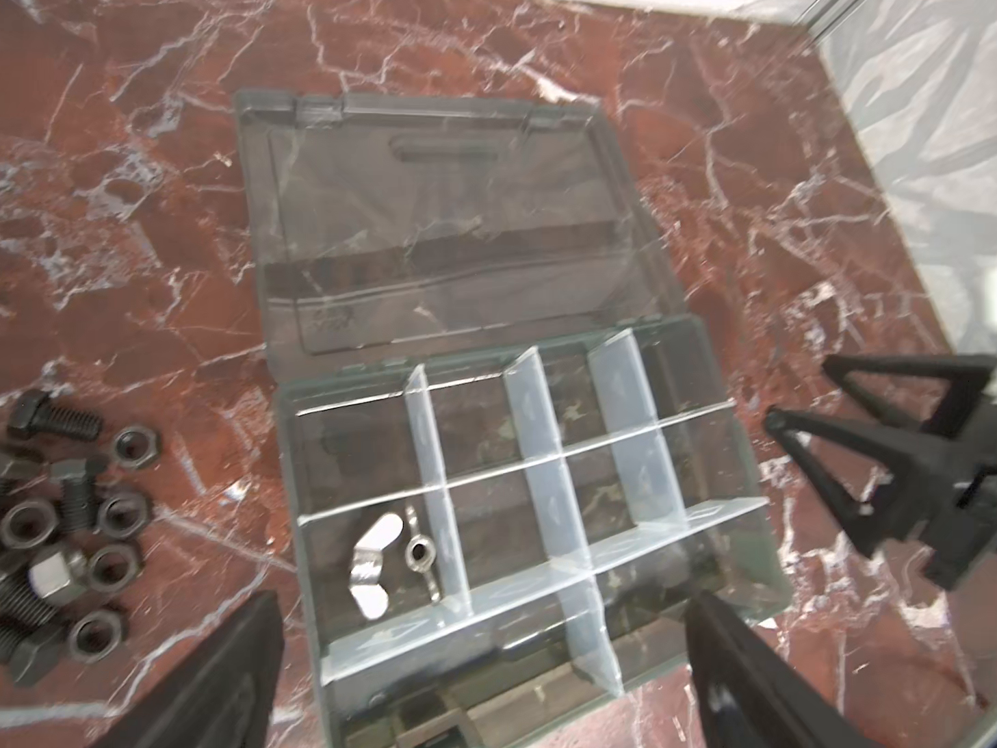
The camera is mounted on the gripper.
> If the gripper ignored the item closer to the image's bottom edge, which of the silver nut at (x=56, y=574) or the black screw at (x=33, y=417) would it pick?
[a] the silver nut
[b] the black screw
[b]
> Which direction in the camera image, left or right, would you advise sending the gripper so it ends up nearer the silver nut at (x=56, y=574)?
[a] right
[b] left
[b]
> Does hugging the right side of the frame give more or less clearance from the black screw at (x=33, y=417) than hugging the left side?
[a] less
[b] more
[b]
